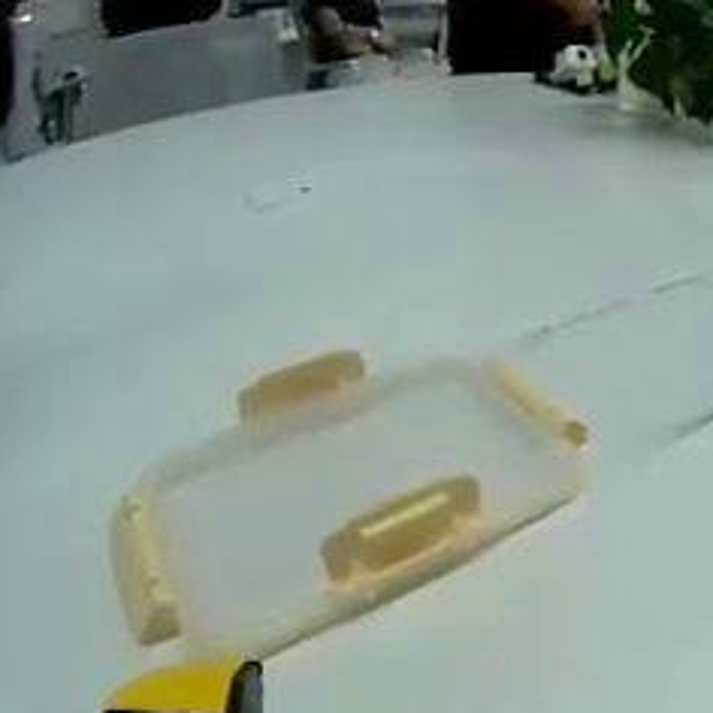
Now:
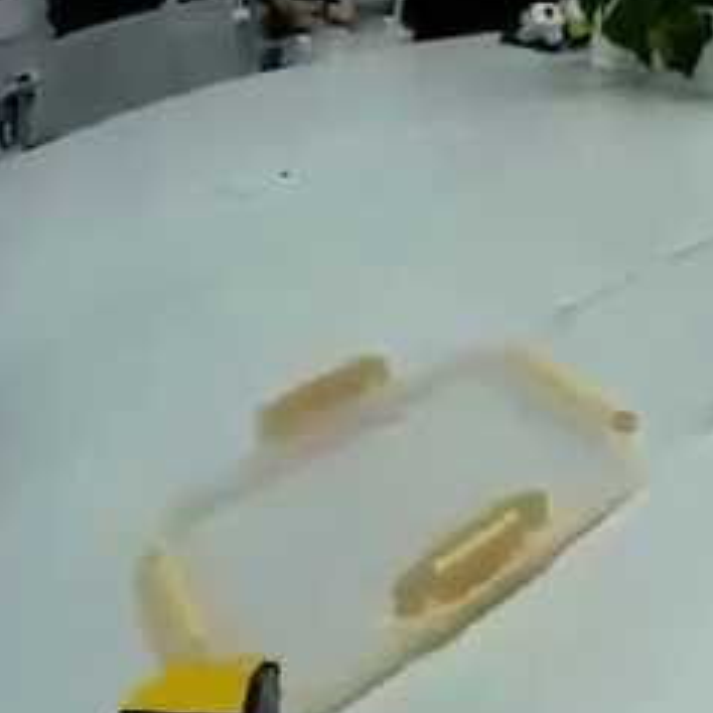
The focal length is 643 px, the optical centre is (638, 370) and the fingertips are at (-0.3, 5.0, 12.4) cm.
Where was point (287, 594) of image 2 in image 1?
[242, 553]
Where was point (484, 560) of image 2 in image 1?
[412, 534]
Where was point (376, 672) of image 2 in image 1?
[306, 628]
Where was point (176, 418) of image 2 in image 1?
[168, 396]
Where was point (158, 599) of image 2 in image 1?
[128, 547]
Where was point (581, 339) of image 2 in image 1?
[551, 358]
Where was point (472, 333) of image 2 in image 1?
[453, 344]
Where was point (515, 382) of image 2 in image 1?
[480, 390]
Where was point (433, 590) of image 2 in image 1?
[360, 555]
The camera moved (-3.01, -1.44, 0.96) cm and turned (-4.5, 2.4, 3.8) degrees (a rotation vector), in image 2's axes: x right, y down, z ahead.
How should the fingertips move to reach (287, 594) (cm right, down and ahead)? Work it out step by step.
Same point in image 1: (242, 553)
Lens distortion: too large to triangulate
Estimated depth ≈ 18.3 cm
Right of the camera ≈ -11.8 cm
Down from the camera ≈ 7.5 cm
From the fingertips = (right, down, depth) - fingertips = (-11.8, 7.5, 18.3) - (-0.3, 5.0, 12.4) = (-11.5, 2.5, 5.9) cm
Would closing now pinch that exact spot? no
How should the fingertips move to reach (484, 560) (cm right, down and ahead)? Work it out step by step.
Same point in image 1: (412, 534)
Lens distortion: too large to triangulate
Estimated depth ≈ 18.8 cm
Right of the camera ≈ -4.7 cm
Down from the camera ≈ 5.9 cm
From the fingertips = (right, down, depth) - fingertips = (-4.7, 5.9, 18.8) - (-0.3, 5.0, 12.4) = (-4.4, 0.9, 6.4) cm
Would closing now pinch that exact spot? no
